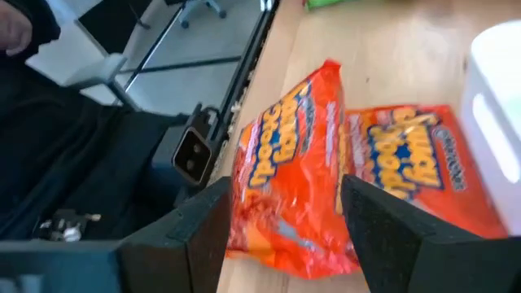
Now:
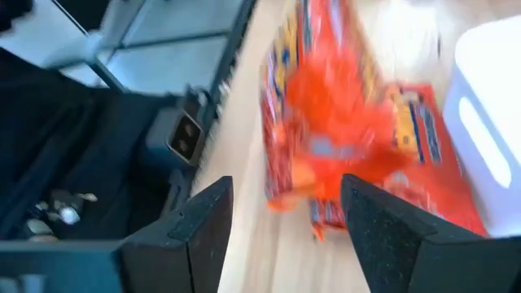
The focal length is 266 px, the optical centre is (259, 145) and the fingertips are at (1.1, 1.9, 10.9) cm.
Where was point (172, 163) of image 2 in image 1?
[178, 183]
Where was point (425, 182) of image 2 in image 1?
[446, 211]
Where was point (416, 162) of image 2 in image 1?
[435, 188]
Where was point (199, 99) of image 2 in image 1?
[209, 118]
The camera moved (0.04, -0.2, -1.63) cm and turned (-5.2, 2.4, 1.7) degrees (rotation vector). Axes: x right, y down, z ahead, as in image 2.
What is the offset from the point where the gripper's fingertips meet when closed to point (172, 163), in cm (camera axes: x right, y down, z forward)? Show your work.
Match in image 1: (178, 183)
Lens distortion: small
Without the rotation = (178, 183) rotated by (5.2, -2.4, -1.7) degrees = (167, 162)
Disparity in x = 167 - 172 = -5 px, too small to triangulate
Depth by eye ~ 26.6 cm
Right of the camera = (x - centre x) * depth / focal length = (172 - 259) * 26.6 / 266 = -8.7 cm
Down from the camera = (y - centre y) * depth / focal length = (163 - 145) * 26.6 / 266 = 1.8 cm
Offset = (right, down, depth) - fingertips = (-8.7, 1.8, 26.6) - (1.1, 1.9, 10.9) = (-9.8, -0.1, 15.7) cm
Is that point where the fingertips would close? no
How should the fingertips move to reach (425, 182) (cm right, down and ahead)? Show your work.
Match in image 1: (446, 211)
Lens distortion: small
Without the rotation = (446, 211) rotated by (5.2, -2.4, -1.7) degrees = (428, 179)
Disparity in x = 428 - 425 = 3 px, too small to triangulate
Depth by eye ~ 18.1 cm
Right of the camera = (x - centre x) * depth / focal length = (425 - 259) * 18.1 / 266 = 11.3 cm
Down from the camera = (y - centre y) * depth / focal length = (182 - 145) * 18.1 / 266 = 2.5 cm
Offset = (right, down, depth) - fingertips = (11.3, 2.5, 18.1) - (1.1, 1.9, 10.9) = (10.2, 0.6, 7.2) cm
Is that point where the fingertips would close? no
